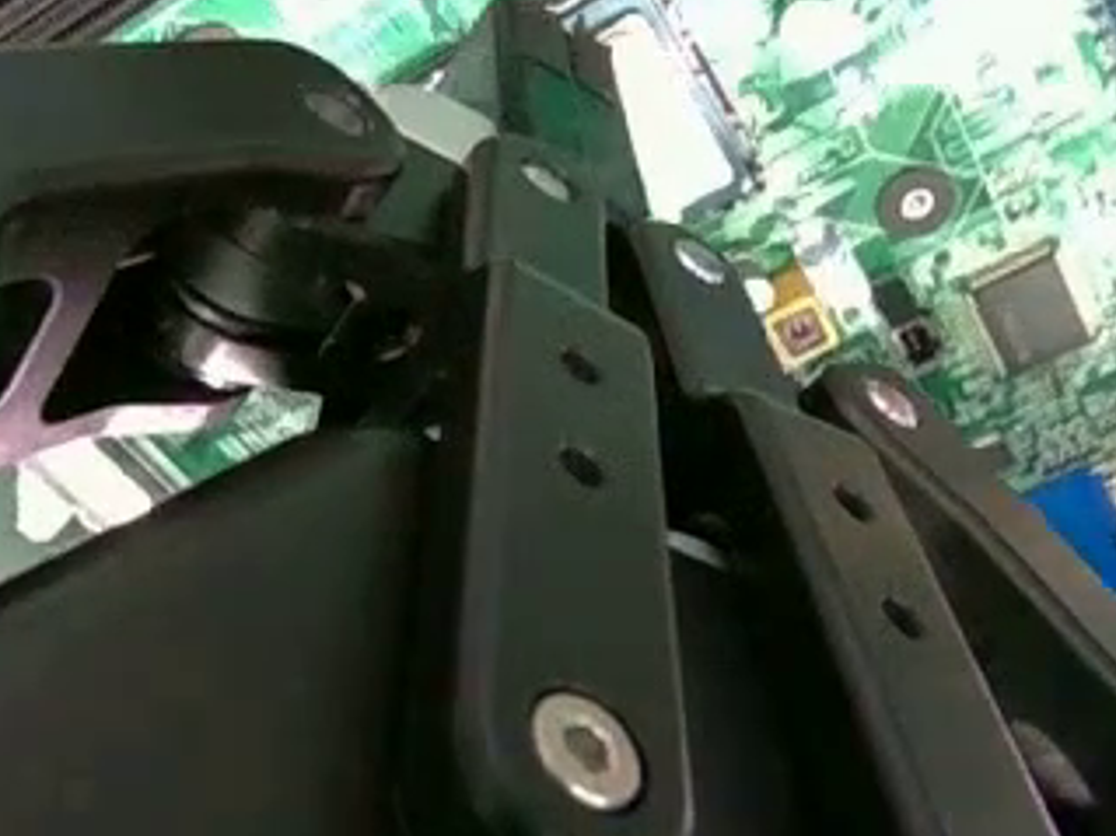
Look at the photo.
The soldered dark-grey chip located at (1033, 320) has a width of 15 millimetres.
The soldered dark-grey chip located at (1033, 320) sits 221 millimetres from the camera.
